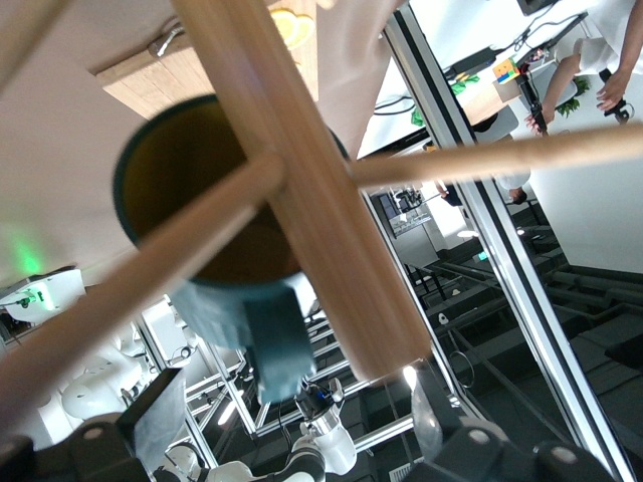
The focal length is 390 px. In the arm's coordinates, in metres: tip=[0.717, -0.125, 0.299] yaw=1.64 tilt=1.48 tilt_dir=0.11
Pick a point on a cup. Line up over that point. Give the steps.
Cup: at (191, 161)
Where the gripper would land: (198, 195)
Error right in the image ≈ 0.006 m
Error up in the image ≈ 0.008 m
Image right, in the arm's axes = (cos(yaw), sin(yaw)) = (cos(1.64), sin(1.64)) = (-0.069, 0.998)
Image up, in the arm's axes = (-sin(yaw), cos(yaw)) = (-0.998, -0.069)
Move = error right × image right + error up × image up = 0.006 × (-0.069, 0.998) + 0.008 × (-0.998, -0.069) = (-0.008, 0.005) m
Goal = tip + move = (0.717, -0.125) + (-0.008, 0.005) = (0.709, -0.120) m
Length of the move = √((-0.008)² + 0.005²) = 0.009 m
Lined up to begin with (within 0.02 m)? 0.009 < 0.02, so yes
